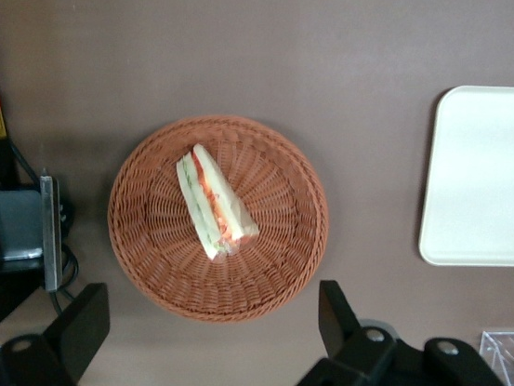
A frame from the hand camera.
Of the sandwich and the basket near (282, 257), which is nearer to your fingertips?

sandwich

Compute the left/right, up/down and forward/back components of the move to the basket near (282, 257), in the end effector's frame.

1.8 inches right, then 5.5 inches down, then 13.9 inches forward

